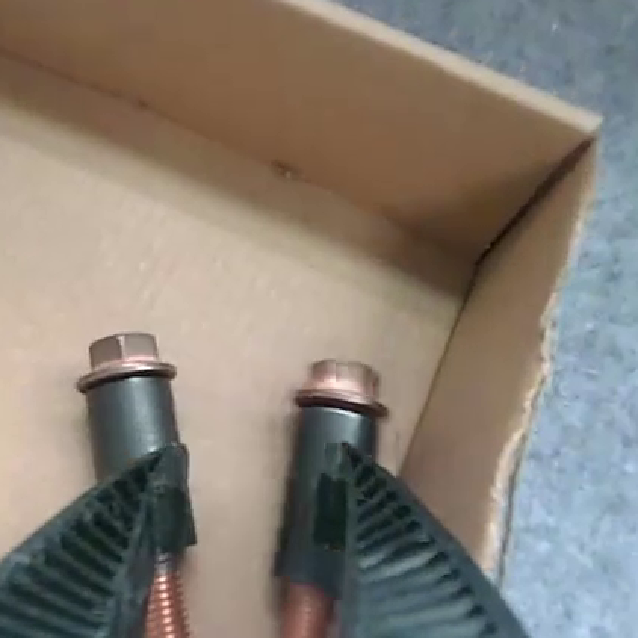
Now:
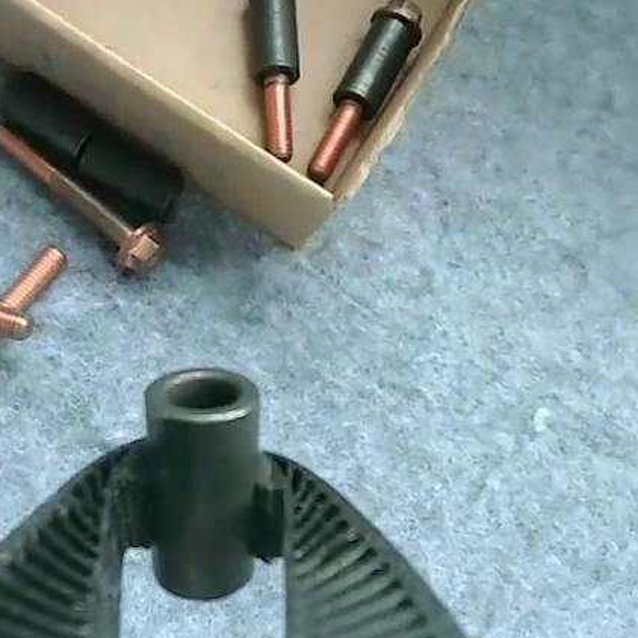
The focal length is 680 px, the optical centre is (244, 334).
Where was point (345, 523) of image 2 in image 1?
on the gripper
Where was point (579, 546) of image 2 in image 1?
out of view
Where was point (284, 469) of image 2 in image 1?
on the gripper
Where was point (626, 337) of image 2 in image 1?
out of view
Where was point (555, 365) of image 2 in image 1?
out of view
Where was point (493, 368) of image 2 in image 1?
out of view
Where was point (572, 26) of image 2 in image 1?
out of view
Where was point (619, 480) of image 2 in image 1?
out of view
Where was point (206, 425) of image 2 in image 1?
moved
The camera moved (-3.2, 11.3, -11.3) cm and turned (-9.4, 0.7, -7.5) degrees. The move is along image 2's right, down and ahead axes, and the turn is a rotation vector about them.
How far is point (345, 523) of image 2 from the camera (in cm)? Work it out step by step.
Same point in image 1: it moves with the camera, so can't triangulate
Estimated depth ≈ 10.2 cm
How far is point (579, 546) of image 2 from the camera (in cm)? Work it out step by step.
Same point in image 1: out of view, so can't triangulate
Estimated depth ≈ 24.6 cm
